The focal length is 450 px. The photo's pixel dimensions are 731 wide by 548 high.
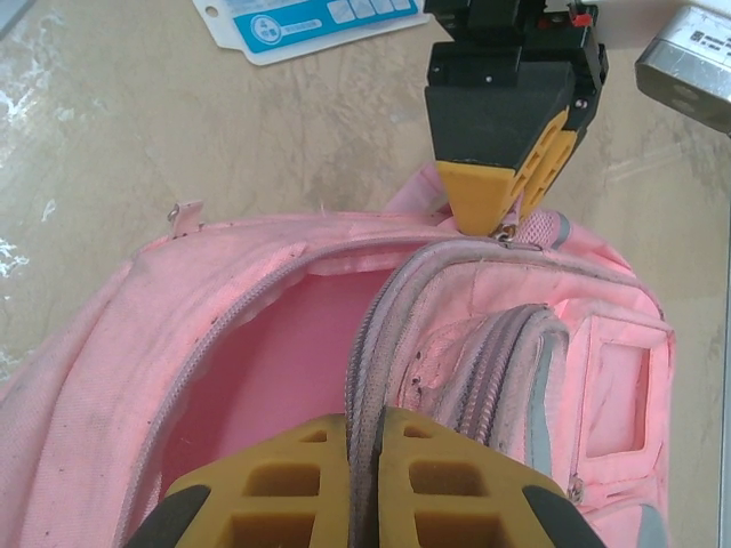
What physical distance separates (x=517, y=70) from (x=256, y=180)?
0.535 feet

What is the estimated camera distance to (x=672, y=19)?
0.558 ft

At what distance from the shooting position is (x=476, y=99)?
0.191 m

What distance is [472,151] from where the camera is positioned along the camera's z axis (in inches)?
7.55

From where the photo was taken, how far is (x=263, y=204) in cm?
27.8

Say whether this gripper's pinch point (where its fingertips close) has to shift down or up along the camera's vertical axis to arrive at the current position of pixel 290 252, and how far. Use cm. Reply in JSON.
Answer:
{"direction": "up", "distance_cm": 4.0}

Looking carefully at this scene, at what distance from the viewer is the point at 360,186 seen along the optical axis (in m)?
0.316

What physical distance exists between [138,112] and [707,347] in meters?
0.609

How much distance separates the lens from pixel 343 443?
0.250 feet

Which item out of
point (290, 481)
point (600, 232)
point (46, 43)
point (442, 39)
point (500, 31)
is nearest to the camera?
point (290, 481)

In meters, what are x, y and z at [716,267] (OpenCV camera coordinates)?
(0.441, -0.004, 0.555)

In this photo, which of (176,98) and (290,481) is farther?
(176,98)

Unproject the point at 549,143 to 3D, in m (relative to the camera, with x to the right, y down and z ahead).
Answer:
(0.083, -0.057, 0.198)

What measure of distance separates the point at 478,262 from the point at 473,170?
43 mm

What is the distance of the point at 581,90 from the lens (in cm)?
21.0

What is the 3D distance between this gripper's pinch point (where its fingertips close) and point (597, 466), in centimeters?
25.8

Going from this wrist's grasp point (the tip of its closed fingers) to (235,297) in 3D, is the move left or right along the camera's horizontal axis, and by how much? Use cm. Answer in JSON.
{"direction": "left", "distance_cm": 3.7}

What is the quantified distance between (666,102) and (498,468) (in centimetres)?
18.9

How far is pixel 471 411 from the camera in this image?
0.387 ft

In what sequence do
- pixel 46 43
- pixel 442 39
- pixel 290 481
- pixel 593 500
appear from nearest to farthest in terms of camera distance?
pixel 290 481
pixel 46 43
pixel 593 500
pixel 442 39

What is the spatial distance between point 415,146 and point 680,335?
37.6cm

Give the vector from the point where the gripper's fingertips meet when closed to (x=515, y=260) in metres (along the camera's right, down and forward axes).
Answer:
(0.068, -0.039, 0.109)

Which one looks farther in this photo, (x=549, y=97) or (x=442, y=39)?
(x=442, y=39)

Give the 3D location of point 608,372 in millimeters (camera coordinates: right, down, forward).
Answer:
(165, 68, 300)

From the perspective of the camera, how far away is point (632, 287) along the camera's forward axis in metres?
0.311

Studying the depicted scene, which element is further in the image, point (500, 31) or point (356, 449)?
point (500, 31)

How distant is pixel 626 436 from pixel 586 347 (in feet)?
0.311
